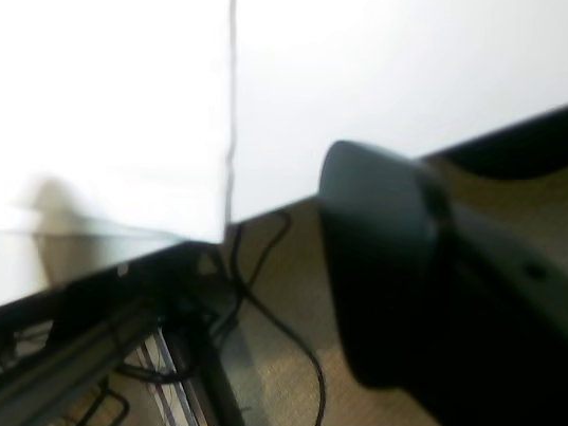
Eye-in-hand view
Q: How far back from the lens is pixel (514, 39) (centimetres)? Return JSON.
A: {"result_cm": 12.8}
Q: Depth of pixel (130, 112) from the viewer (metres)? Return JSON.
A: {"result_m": 0.139}
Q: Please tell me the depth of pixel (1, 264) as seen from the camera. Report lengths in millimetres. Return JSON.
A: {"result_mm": 148}
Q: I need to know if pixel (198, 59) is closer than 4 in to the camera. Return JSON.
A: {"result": false}
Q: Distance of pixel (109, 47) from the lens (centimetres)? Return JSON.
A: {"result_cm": 13.8}
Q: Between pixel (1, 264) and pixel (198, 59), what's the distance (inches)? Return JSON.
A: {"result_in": 3.0}
